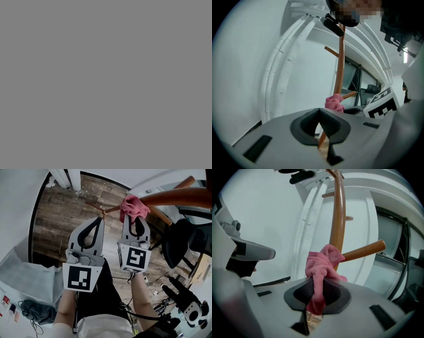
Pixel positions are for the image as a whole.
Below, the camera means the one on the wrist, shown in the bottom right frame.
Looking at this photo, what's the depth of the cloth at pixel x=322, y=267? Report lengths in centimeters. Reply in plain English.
The depth of the cloth at pixel x=322, y=267 is 9.6 centimeters.
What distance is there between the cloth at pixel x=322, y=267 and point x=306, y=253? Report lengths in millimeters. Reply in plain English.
The straight-line distance between the cloth at pixel x=322, y=267 and point x=306, y=253 is 376 millimeters.
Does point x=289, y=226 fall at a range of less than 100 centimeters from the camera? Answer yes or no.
yes
